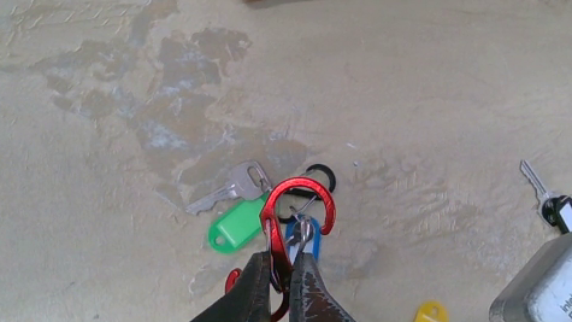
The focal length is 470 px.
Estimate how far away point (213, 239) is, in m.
0.28
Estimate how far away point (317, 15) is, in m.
0.33
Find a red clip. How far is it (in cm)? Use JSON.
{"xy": [282, 268], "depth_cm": 13.1}
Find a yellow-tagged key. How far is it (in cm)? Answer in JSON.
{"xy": [431, 320], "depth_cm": 30.4}
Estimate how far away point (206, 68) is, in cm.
30.4
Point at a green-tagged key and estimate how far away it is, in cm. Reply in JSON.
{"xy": [239, 226], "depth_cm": 28.5}
